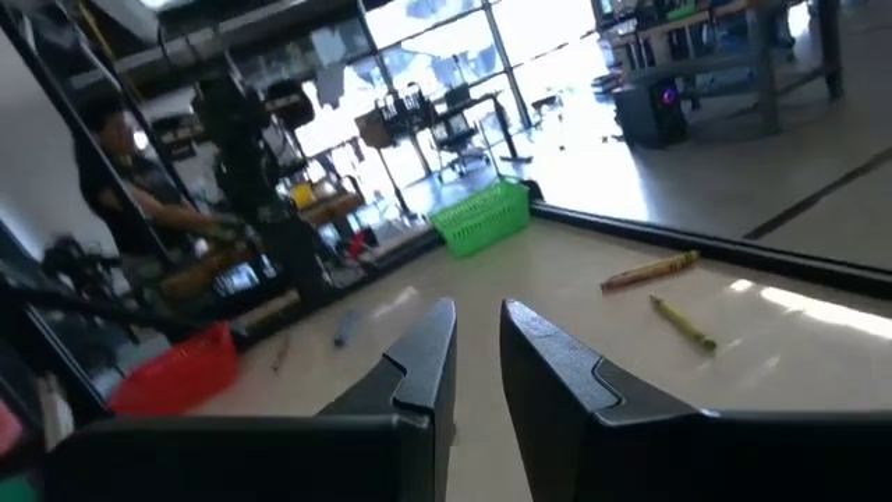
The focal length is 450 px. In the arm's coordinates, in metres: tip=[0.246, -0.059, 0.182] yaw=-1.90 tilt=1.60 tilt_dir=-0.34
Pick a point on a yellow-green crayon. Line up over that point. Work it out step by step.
Yellow-green crayon: pixel (683, 325)
Spot straight below the gripper: below the picture
Offset right in the picture ≈ 0.122 m
Offset up in the picture ≈ 0.227 m
Picture right, in the arm's axes = (cos(yaw), sin(yaw)) = (cos(-1.90), sin(-1.90)) = (-0.323, -0.946)
Picture up, in the arm's axes = (-sin(yaw), cos(yaw)) = (0.946, -0.323)
Move = offset right × picture right + offset up × picture up = 0.122 × (-0.323, -0.946) + 0.227 × (0.946, -0.323) = (0.175, -0.189) m
Target = tip + move = (0.246, -0.059) + (0.175, -0.189) = (0.421, -0.248) m
Length of the move = √(0.175² + (-0.189)²) = 0.258 m
Lined up to begin with (within 0.02 m)? 0.258 ≥ 0.02, so no
